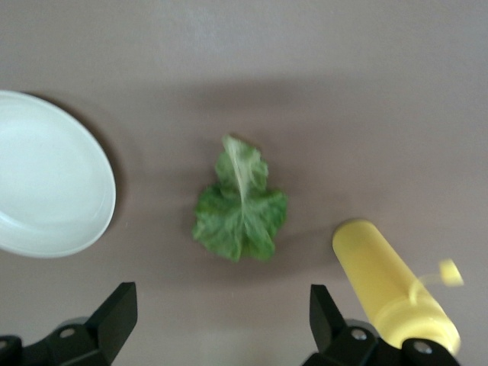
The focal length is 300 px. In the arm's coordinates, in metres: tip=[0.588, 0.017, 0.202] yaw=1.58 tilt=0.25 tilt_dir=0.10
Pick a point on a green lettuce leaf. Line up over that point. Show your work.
Green lettuce leaf: at (240, 203)
Going straight down, the gripper lands at: (230, 175)
Error right in the picture ≈ 0.011 m
Error up in the picture ≈ -0.036 m
Picture right, in the arm's axes = (cos(yaw), sin(yaw)) = (cos(1.58), sin(1.58)) = (-0.009, 1.000)
Picture up, in the arm's axes = (-sin(yaw), cos(yaw)) = (-1.000, -0.009)
Move = error right * picture right + error up * picture up = 0.011 * (-0.009, 1.000) + (-0.036) * (-1.000, -0.009) = (0.036, 0.011) m
Target = tip + move = (0.588, 0.017) + (0.036, 0.011) = (0.624, 0.028) m
Length of the move = sqrt(0.036^2 + 0.011^2) = 0.038 m
Lined up to begin with (within 0.02 m)? 0.038 >= 0.02, so no
